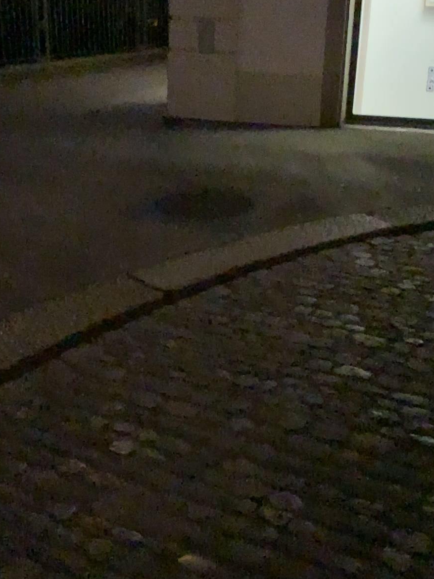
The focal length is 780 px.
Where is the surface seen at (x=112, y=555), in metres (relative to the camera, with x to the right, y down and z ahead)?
(-0.26, 0.66, 1.94)

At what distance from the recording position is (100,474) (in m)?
2.27

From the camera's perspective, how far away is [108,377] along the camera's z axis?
9.18 ft

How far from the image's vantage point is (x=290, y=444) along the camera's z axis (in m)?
2.38

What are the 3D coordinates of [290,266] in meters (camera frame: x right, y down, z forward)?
(0.35, -0.11, 3.78)

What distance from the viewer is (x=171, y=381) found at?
9.07 ft

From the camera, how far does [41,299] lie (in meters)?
3.35

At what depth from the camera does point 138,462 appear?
2316 millimetres

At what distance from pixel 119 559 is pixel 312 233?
257 cm

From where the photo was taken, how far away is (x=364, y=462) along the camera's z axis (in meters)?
2.28

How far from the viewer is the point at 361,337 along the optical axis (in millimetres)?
3056

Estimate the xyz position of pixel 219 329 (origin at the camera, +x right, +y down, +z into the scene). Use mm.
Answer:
(11, 161, 3157)

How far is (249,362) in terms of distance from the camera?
288cm
